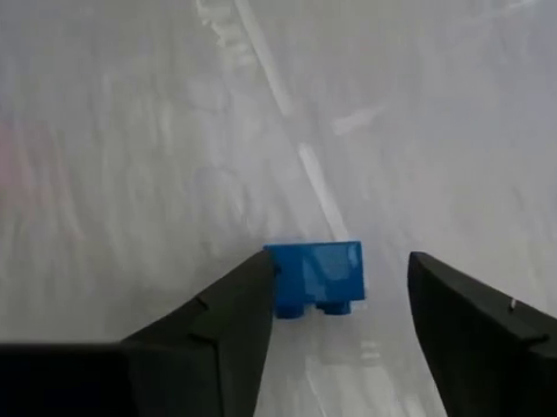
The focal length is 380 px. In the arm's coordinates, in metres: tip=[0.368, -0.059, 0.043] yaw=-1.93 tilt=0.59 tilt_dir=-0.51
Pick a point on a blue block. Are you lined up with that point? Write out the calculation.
Blue block: at (316, 278)
Spot straight below the gripper: (332, 274)
Gap right in the picture ≈ -0.005 m
Gap up in the picture ≈ -0.001 m
Picture right, in the arm's axes = (cos(yaw), sin(yaw)) = (cos(-1.93), sin(-1.93)) = (-0.352, -0.936)
Picture up, in the arm's axes = (-sin(yaw), cos(yaw)) = (0.936, -0.352)
Move = gap right × picture right + gap up × picture up = -0.005 × (-0.352, -0.936) + (-0.001) × (0.936, -0.352) = (0.001, 0.005) m
Target = tip + move = (0.368, -0.059) + (0.001, 0.005) = (0.369, -0.054) m
Length of the move = √(0.001² + 0.005²) = 0.005 m
Lined up (within 0.02 m)? 0.005 < 0.02, so yes
